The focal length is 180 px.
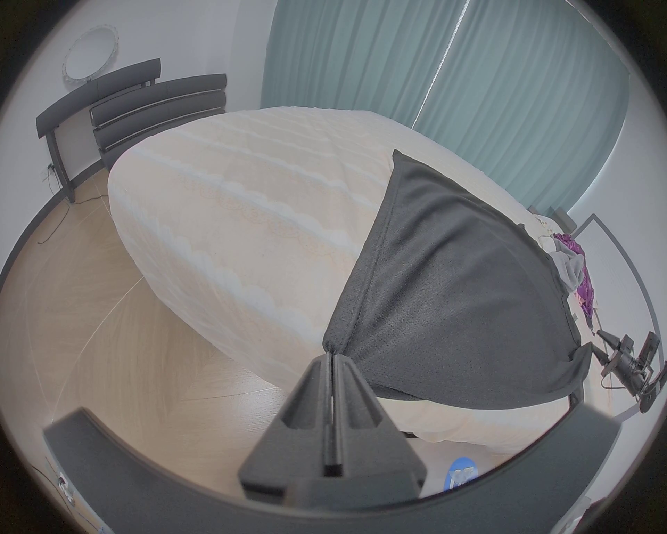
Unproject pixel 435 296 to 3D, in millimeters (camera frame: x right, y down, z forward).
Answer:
(86, 25, 138)

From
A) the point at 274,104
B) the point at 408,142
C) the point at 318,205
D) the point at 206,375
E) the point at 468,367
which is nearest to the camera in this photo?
the point at 468,367

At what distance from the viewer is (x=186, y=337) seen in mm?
406

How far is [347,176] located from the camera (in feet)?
0.733

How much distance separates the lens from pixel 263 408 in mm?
371

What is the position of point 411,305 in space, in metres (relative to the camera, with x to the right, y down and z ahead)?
(0.060, 0.030, 0.129)

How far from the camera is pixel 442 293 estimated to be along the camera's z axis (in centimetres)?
14.0

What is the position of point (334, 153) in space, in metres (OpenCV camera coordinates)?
(0.002, -0.185, 0.265)

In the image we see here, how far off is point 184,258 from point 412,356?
0.624 feet

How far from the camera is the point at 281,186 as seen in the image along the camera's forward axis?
17.2 cm

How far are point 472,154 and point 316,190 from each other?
1697 mm

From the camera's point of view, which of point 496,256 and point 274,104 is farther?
point 274,104

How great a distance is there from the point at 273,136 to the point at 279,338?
0.320 m

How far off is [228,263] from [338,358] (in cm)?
10.1

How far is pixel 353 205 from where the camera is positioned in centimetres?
18.4

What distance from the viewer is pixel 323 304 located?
12.0cm

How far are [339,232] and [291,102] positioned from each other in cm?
213.3

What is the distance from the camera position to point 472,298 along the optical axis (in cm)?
14.5

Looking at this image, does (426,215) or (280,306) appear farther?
(426,215)

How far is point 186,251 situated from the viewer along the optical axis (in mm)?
122

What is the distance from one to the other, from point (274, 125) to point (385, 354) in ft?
1.431

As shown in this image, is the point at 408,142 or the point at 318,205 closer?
the point at 318,205

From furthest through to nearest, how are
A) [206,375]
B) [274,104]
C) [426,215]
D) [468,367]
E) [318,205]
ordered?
[274,104] > [206,375] > [426,215] > [318,205] > [468,367]
